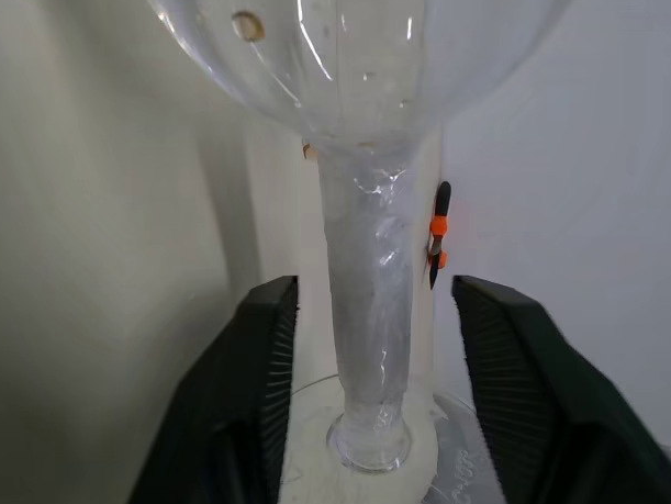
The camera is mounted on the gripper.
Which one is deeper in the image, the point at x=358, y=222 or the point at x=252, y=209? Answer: point at x=252, y=209
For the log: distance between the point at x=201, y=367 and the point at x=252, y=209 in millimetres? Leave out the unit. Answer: 74
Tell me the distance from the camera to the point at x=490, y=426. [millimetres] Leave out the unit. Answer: 88
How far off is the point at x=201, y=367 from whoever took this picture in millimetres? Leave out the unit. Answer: 70
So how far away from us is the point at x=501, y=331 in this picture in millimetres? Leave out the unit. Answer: 84
